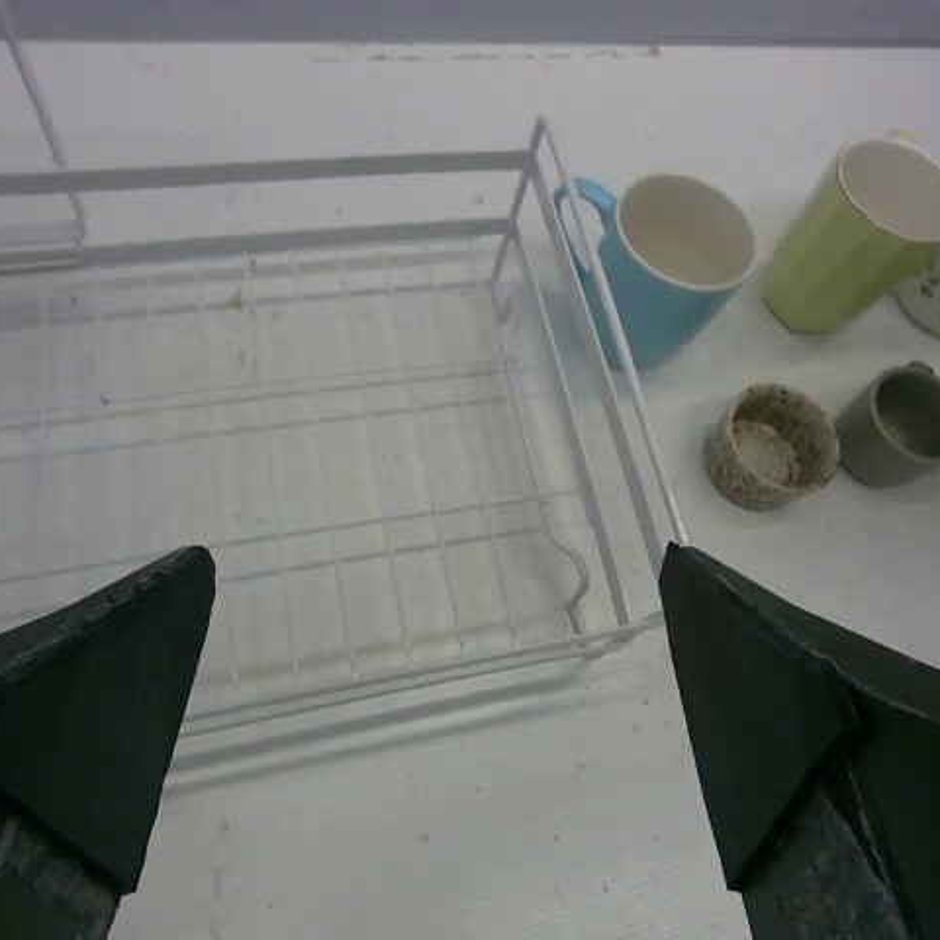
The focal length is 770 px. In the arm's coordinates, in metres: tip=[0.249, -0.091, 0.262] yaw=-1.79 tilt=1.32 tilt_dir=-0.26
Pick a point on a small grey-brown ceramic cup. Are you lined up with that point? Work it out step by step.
Small grey-brown ceramic cup: pixel (770, 451)
Spot straight below the gripper: (369, 764)
Error right in the image: about 0.240 m
Error up in the image: about 0.188 m
Image right, in the arm's axes = (cos(yaw), sin(yaw)) = (cos(-1.79), sin(-1.79)) = (-0.217, -0.976)
Image up, in the arm's axes = (-sin(yaw), cos(yaw)) = (0.976, -0.217)
Move = error right * image right + error up * image up = 0.240 * (-0.217, -0.976) + 0.188 * (0.976, -0.217) = (0.131, -0.275) m
New position = tip + move = (0.249, -0.091) + (0.131, -0.275) = (0.380, -0.366) m
Length of the move = sqrt(0.131^2 + (-0.275)^2) = 0.305 m
Lined up (within 0.02 m)? 0.305 >= 0.02, so no
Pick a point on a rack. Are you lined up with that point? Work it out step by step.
Rack: pixel (331, 406)
Spot straight below the gripper: (369, 764)
Error right in the image: about -0.034 m
Error up in the image: about 0.197 m
Image right, in the arm's axes = (cos(yaw), sin(yaw)) = (cos(-1.79), sin(-1.79)) = (-0.217, -0.976)
Image up, in the arm's axes = (-sin(yaw), cos(yaw)) = (0.976, -0.217)
Move = error right * image right + error up * image up = -0.034 * (-0.217, -0.976) + 0.197 * (0.976, -0.217) = (0.200, -0.010) m
New position = tip + move = (0.249, -0.091) + (0.200, -0.010) = (0.449, -0.101) m
Length of the move = sqrt(0.200^2 + (-0.010)^2) = 0.200 m
Lined up (within 0.02 m)? 0.200 >= 0.02, so no
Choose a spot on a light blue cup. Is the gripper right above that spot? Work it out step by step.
Light blue cup: pixel (680, 243)
Spot straight below the gripper: (369, 764)
Error right in the image: about 0.162 m
Error up in the image: about 0.282 m
Image right, in the arm's axes = (cos(yaw), sin(yaw)) = (cos(-1.79), sin(-1.79)) = (-0.217, -0.976)
Image up, in the arm's axes = (-sin(yaw), cos(yaw)) = (0.976, -0.217)
Move = error right * image right + error up * image up = 0.162 * (-0.217, -0.976) + 0.282 * (0.976, -0.217) = (0.240, -0.219) m
New position = tip + move = (0.249, -0.091) + (0.240, -0.219) = (0.489, -0.310) m
Length of the move = sqrt(0.240^2 + (-0.219)^2) = 0.325 m
Lined up (within 0.02 m)? 0.325 >= 0.02, so no
